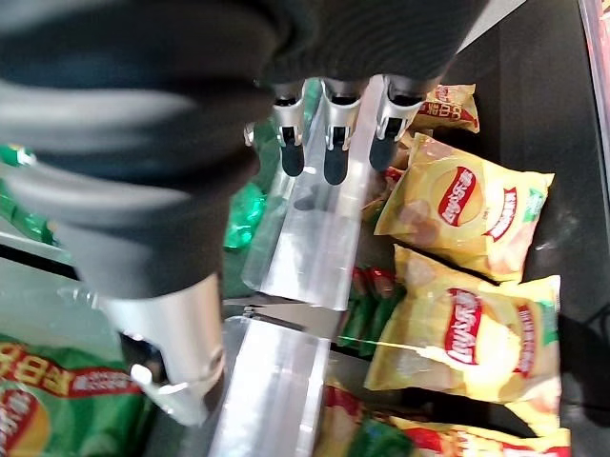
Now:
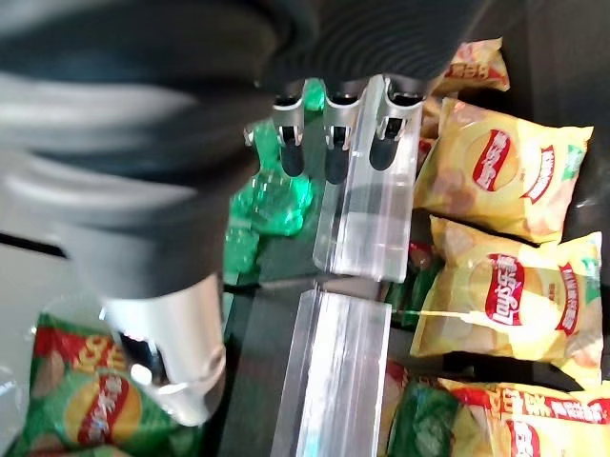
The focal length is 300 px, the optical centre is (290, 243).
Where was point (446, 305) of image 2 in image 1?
[404, 337]
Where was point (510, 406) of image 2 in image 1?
[463, 450]
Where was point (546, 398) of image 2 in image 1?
[500, 443]
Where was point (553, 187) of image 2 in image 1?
[514, 227]
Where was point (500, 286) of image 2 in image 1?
[458, 321]
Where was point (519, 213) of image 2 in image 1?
[481, 250]
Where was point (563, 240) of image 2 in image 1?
[523, 280]
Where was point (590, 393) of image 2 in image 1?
[545, 441]
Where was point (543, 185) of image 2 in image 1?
[505, 224]
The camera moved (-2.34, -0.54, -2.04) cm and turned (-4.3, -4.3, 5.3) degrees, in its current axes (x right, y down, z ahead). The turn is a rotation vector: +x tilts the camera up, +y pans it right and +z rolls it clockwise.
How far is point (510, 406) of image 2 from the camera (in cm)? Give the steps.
Match in image 1: (463, 450)
Lens distortion: small
Without the rotation = (463, 450) rotated by (4.3, 4.3, -5.3) degrees = (503, 410)
Disparity in x = 503 − 510 = -7 px, too small to triangulate
Depth ≈ 39.7 cm
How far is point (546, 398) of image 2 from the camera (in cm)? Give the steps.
Match in image 1: (500, 443)
Lens distortion: small
Without the rotation = (500, 443) rotated by (4.3, 4.3, -5.3) degrees = (542, 401)
Disparity in x = 542 − 546 = -4 px, too small to triangulate
Depth ≈ 39.2 cm
